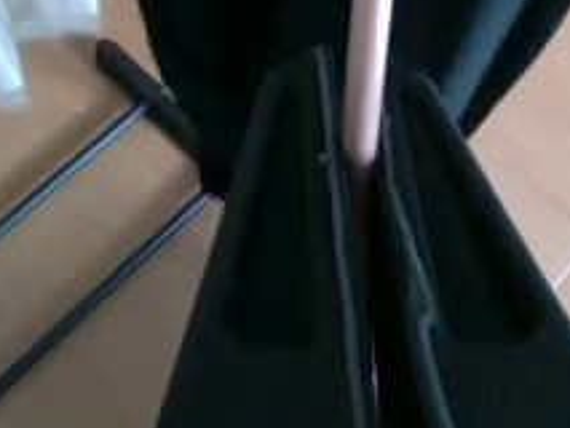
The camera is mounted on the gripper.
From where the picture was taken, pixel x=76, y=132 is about 1.25 metres away.
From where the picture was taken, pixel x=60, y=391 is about 1.12 metres away.
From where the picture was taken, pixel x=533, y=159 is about 1.28 metres away.
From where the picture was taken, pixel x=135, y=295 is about 1.17 metres away.
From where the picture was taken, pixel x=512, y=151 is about 1.28 metres away.
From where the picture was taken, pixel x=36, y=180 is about 1.22 metres away.
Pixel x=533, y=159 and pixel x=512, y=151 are 0.03 metres apart.
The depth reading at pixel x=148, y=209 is 1.22 metres.
